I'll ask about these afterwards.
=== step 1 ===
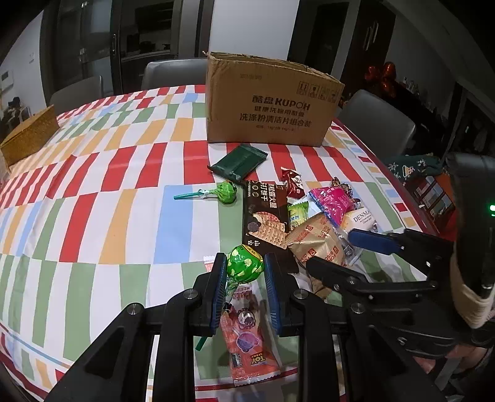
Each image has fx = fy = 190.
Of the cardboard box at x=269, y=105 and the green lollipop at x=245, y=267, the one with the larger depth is the cardboard box.
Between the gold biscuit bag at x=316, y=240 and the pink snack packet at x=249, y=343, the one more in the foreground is the pink snack packet.
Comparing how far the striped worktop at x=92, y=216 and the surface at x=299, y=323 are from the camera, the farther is the striped worktop at x=92, y=216.
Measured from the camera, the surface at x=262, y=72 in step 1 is 0.223 meters away.
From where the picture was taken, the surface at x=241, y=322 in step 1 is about 0.137 meters away.
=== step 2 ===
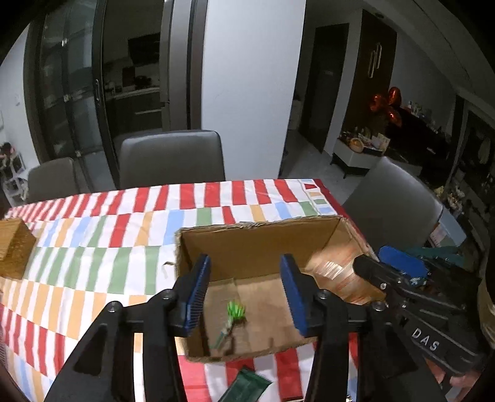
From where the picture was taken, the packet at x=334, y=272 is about 0.256 meters away.
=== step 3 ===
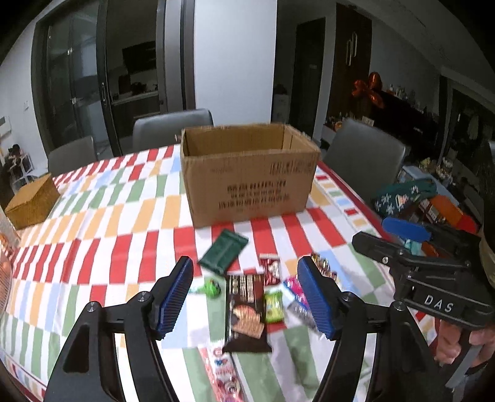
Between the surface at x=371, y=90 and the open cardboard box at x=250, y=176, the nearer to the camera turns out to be the open cardboard box at x=250, y=176.
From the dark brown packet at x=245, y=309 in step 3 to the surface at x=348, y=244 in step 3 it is 0.237 meters.
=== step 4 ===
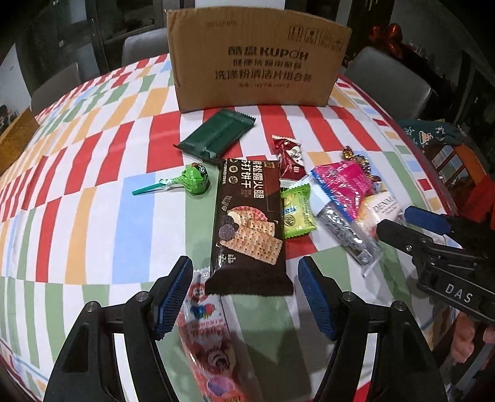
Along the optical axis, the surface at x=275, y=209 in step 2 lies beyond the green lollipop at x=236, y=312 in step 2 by 0.221 meters.
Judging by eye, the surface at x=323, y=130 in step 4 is 0.227 meters from the camera.
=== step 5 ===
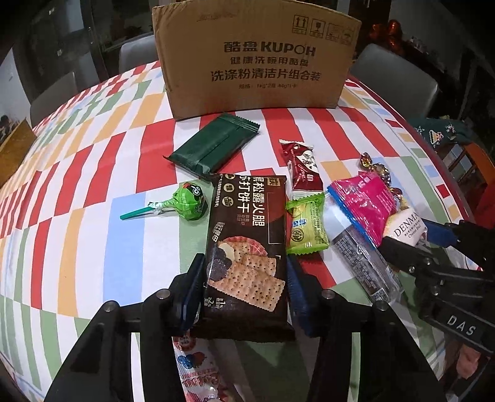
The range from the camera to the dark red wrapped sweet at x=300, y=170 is 0.141 meters.
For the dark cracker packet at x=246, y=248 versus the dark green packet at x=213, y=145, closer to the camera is the dark cracker packet.
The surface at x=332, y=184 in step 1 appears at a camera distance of 0.276 meters.
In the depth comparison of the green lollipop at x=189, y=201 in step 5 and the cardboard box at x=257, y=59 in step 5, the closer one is the green lollipop.
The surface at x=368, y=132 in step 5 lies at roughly 0.207 meters from the camera.
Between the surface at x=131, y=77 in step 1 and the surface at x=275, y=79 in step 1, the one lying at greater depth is the surface at x=131, y=77 in step 1.
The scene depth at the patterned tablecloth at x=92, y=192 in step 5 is 0.155 meters.
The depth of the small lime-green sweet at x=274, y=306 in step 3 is 0.233 meters.
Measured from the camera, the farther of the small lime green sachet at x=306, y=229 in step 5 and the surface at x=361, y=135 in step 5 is the surface at x=361, y=135 in step 5.
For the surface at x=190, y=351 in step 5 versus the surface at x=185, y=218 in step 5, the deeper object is the surface at x=185, y=218 in step 5.
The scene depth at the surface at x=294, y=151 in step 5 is 0.152 meters.
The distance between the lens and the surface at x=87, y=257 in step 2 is 0.308 meters.
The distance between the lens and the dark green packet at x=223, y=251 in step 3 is 0.307 meters.
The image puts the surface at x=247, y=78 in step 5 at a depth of 0.175 meters.
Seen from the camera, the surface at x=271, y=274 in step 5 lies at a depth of 0.104 meters.
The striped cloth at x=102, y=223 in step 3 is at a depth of 0.352 meters.
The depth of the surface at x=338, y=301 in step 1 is 0.164 meters.
